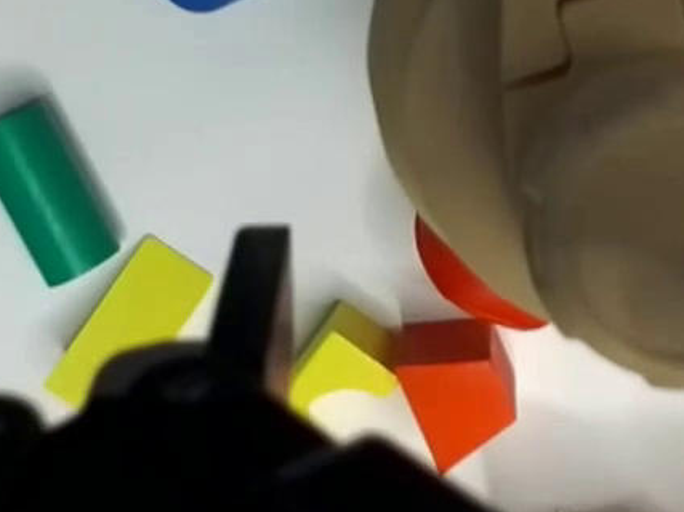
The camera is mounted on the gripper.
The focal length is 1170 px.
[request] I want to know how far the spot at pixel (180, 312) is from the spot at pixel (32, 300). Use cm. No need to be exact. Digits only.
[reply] 6
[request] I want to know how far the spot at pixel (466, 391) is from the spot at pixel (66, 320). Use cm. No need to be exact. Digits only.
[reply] 15
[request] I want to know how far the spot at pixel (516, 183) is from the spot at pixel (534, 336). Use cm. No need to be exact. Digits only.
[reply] 28
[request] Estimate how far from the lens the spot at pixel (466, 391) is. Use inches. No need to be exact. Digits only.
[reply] 16
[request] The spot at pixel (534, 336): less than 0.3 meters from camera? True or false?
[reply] False
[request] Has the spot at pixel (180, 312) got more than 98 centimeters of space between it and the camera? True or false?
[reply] False
